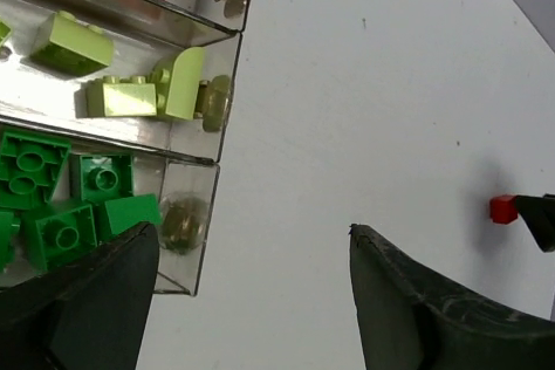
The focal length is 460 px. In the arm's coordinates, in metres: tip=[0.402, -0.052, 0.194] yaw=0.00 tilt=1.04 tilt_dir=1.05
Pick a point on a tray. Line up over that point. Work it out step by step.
Tray: at (234, 41)
Where the gripper would land: (103, 204)
Error right in the picture ≈ 0.070 m
Error up in the picture ≈ 0.096 m
Picture right, in the arm's axes = (cos(yaw), sin(yaw)) = (cos(0.00), sin(0.00)) = (1.000, 0.000)
Picture up, in the arm's axes = (-sin(yaw), cos(yaw)) = (0.000, 1.000)
Move = error right × picture right + error up × picture up = 0.070 × (1.000, 0.000) + 0.096 × (0.000, 1.000) = (0.070, 0.096) m
New position = tip + move = (0.402, -0.052) + (0.070, 0.096) = (0.472, 0.044) m
Distance to move = √(0.070² + 0.096²) = 0.119 m
Already lined up (within 0.02 m)? 0.119 ≥ 0.02, so no
